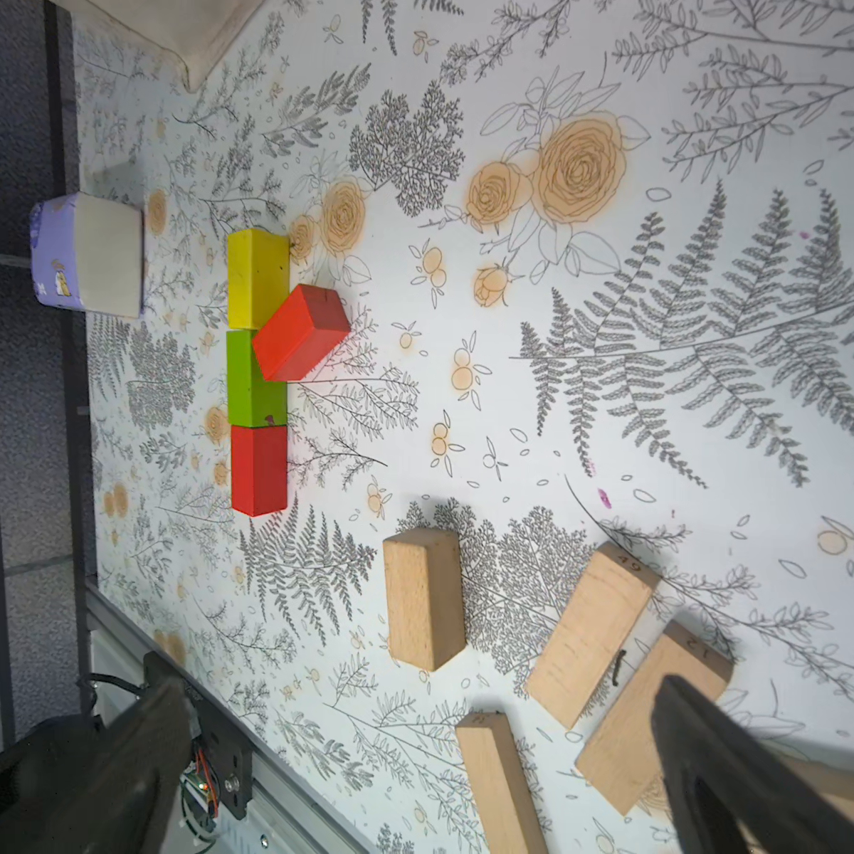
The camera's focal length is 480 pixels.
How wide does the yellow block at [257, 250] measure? It's about 4.0 cm across.
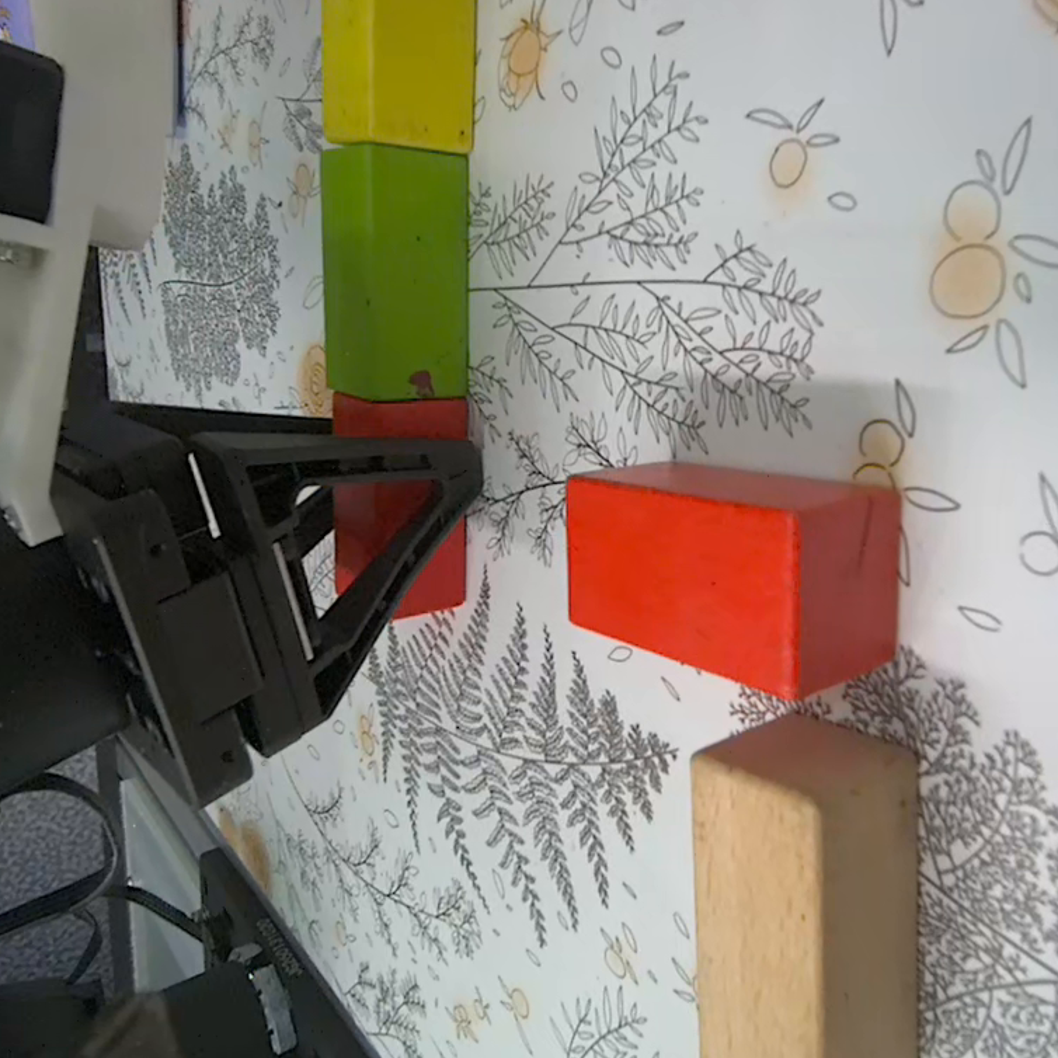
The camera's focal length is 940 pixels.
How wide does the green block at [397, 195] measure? It's about 3.8 cm across.
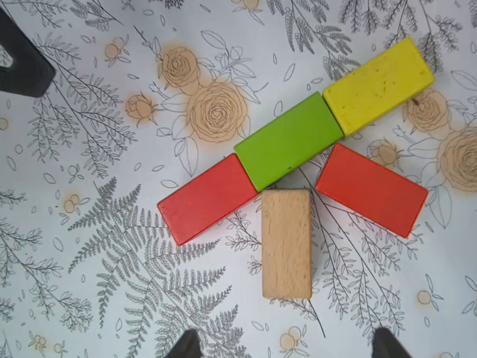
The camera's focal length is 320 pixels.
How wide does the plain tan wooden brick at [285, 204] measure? It's about 2.9 cm across.
